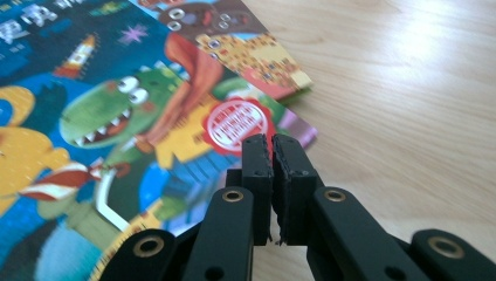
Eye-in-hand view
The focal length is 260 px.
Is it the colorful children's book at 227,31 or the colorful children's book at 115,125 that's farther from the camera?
colorful children's book at 227,31
